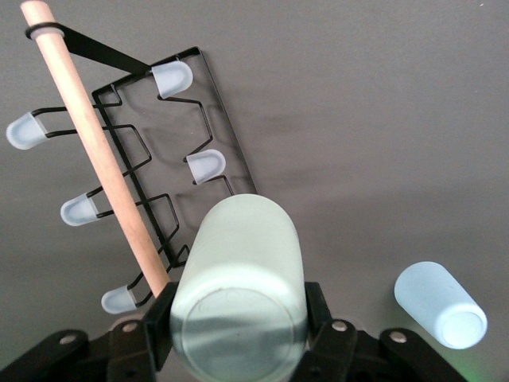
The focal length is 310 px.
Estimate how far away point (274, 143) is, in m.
0.36
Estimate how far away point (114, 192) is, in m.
0.19
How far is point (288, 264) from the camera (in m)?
0.14
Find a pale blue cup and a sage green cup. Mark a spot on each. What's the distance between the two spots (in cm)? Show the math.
Pale blue cup: pixel (439, 304), depth ≈ 33.2 cm
Sage green cup: pixel (239, 295), depth ≈ 11.7 cm
Offset across the image ≈ 22.1 cm
Depth offset = 33.2 − 11.7 = 21.5 cm
Distance = √(offset across the image² + depth offset²) = √(22.1² + 21.5²) = 30.8 cm
